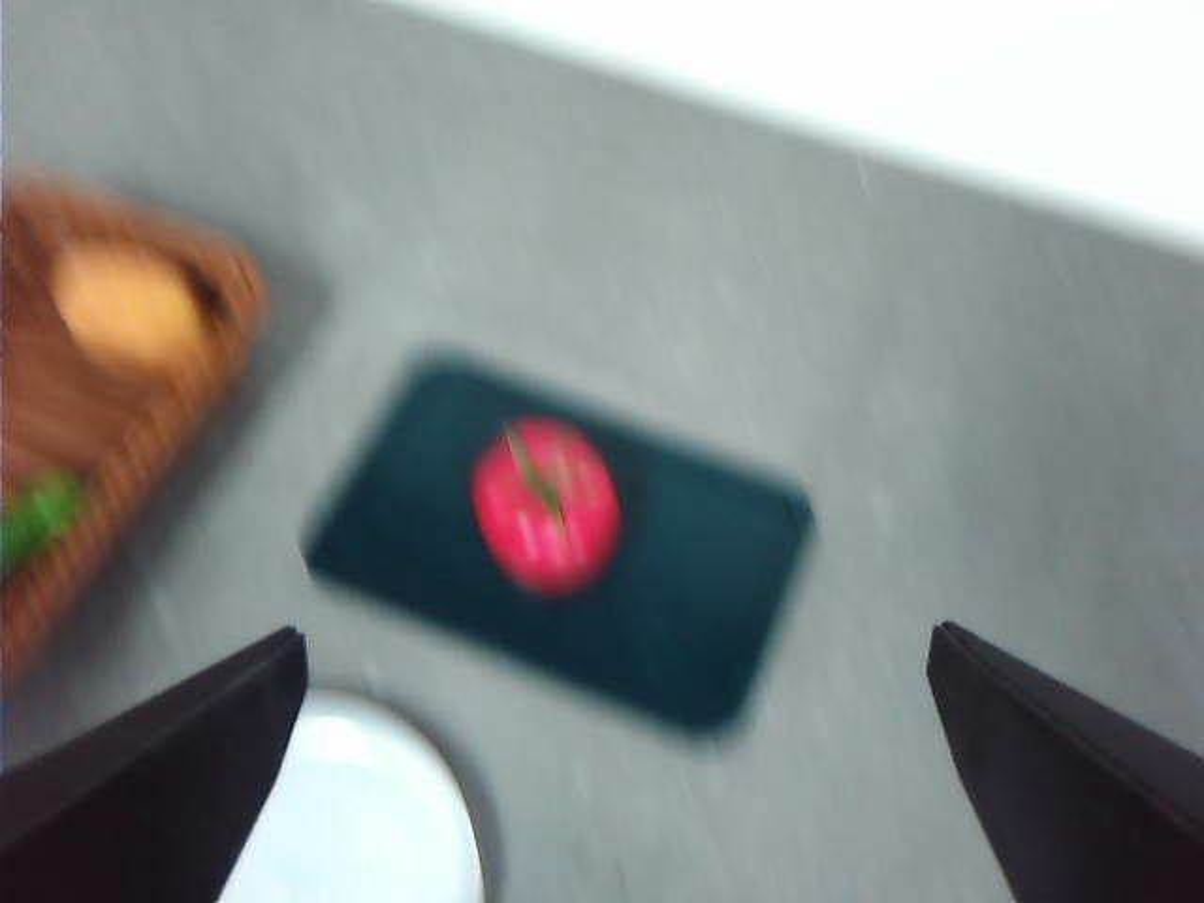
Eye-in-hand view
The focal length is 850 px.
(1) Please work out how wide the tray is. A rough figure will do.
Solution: 15 cm.
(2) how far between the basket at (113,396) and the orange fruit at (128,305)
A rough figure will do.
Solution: 8 cm.
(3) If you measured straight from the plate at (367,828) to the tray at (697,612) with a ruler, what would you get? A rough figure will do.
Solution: 20 cm.
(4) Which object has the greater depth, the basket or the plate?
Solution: The basket.
